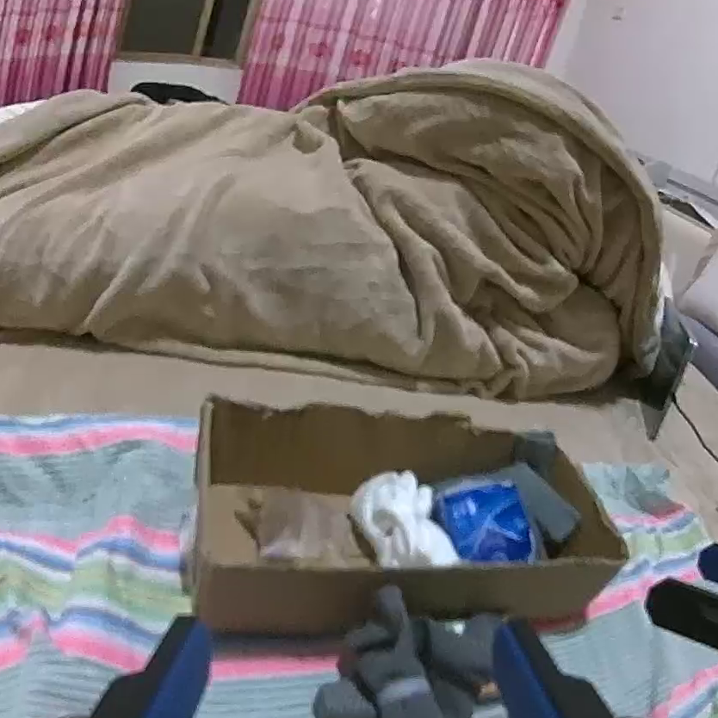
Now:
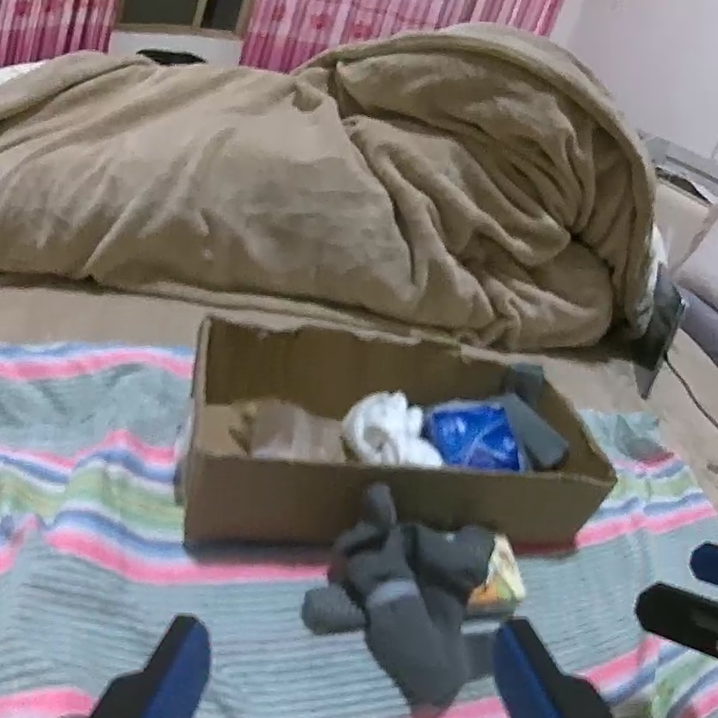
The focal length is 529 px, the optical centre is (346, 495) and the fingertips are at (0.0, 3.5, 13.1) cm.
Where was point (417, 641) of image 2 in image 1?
out of view
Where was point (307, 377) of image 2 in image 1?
[314, 455]
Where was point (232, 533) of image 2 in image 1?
[240, 627]
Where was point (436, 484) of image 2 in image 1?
[448, 580]
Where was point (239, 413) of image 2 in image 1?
[245, 499]
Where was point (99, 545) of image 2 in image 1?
[107, 644]
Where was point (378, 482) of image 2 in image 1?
[389, 584]
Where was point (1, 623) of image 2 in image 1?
out of view
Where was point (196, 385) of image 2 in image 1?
[200, 470]
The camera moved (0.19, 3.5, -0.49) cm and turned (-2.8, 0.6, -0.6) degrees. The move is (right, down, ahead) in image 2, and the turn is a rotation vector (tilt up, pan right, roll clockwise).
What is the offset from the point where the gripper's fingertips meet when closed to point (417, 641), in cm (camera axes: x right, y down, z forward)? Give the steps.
Match in image 1: out of view, so can't triangulate
Depth ≈ 24.0 cm
Right of the camera ≈ 3.3 cm
Down from the camera ≈ 6.8 cm
From the fingertips = (right, down, depth) − fingertips = (3.3, 6.8, 24.0) − (0.0, 3.5, 13.1) = (3.3, 3.3, 10.9) cm
Between the fingers? no
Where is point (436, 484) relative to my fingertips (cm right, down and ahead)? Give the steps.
Match in image 1: (448, 580)
Lens distortion: small
With the camera's turn undone = (448, 580) rotated by (2.8, -0.6, 0.6) degrees = (441, 555)
Parallax in y = 555 − 484 = 71 px
Pixels from centre = 555 − 495 = 60 px
Depth = (focal length × move down − pixels from centre × move ahead) ÷ parallax = (529 × 3.5 − 60 × (-0.49)) ÷ 71 = (1851.5 − (-29.4)) ÷ 71 = 1880.9 ÷ 71 = 26.5 cm
Right of the camera = (x − centre x) × depth ÷ focal length = (436 − 346) × 26.5 ÷ 529 = 4.5 cm
Down from the camera = (y − centre y) × depth ÷ focal length = (484 − 495) × 26.5 ÷ 529 = -0.6 cm
From the fingertips = (right, down, depth) − fingertips = (4.5, -0.6, 26.5) − (0.0, 3.5, 13.1) = (4.5, -4.1, 13.4) cm
Between the fingers? no
